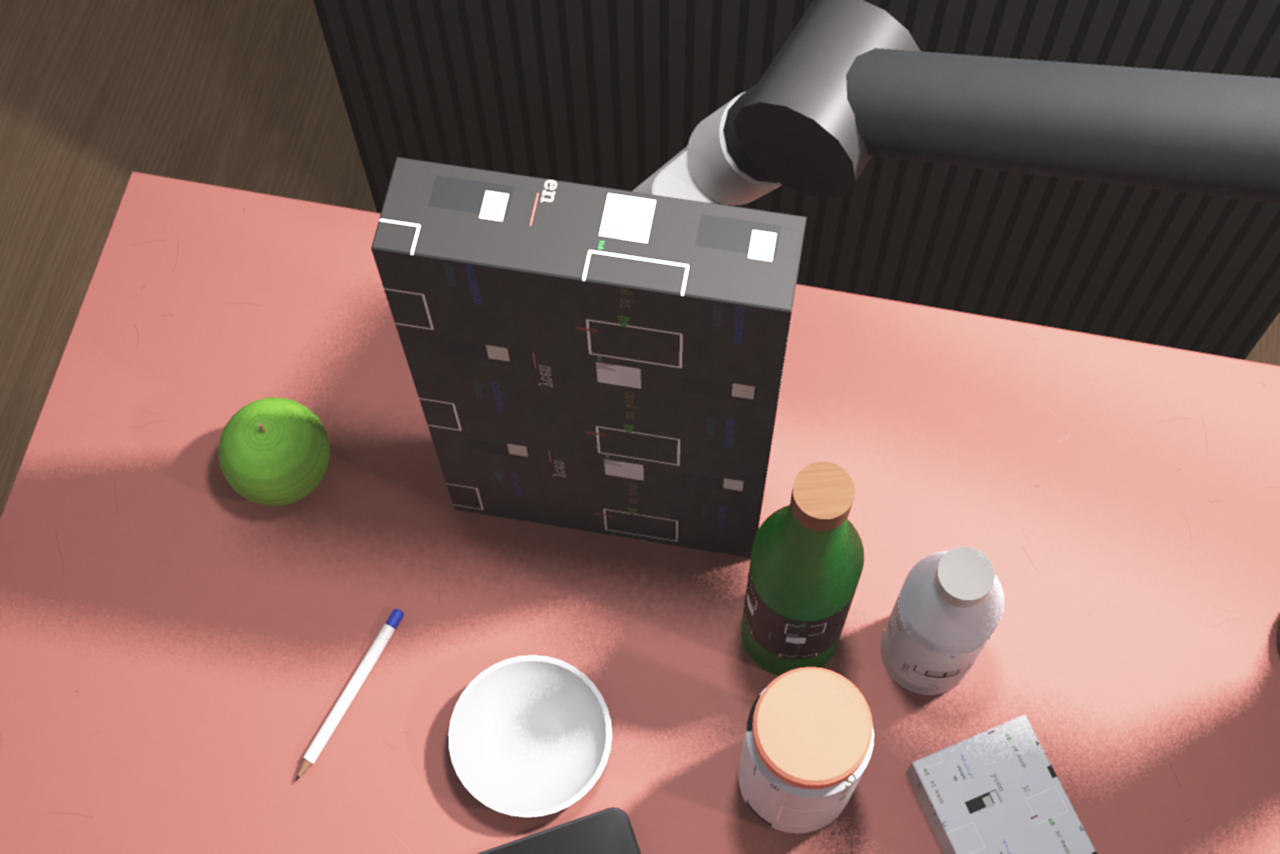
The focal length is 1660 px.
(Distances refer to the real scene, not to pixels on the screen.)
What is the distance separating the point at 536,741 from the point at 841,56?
447 millimetres

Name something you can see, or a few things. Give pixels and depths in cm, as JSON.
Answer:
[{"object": "bottle", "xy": [942, 620], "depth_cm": 89.2}]

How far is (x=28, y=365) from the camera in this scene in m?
2.085

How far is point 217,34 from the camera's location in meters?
2.288

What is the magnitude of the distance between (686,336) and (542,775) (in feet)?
1.082

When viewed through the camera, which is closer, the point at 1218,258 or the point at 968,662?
the point at 968,662

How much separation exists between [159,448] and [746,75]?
0.656 meters

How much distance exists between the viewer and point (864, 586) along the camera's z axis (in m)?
1.021

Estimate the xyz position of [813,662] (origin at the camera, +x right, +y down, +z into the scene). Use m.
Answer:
(0.102, 0.139, 0.975)

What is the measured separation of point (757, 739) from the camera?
2.801ft

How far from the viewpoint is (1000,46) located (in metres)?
1.362

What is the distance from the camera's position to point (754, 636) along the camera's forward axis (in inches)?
37.89

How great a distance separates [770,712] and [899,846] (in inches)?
6.29

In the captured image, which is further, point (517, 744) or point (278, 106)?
point (278, 106)

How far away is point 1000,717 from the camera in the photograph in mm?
987

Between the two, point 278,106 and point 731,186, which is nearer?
point 731,186

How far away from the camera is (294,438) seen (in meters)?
1.003

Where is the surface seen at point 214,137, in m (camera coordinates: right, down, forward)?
(-0.570, -0.388, 2.220)
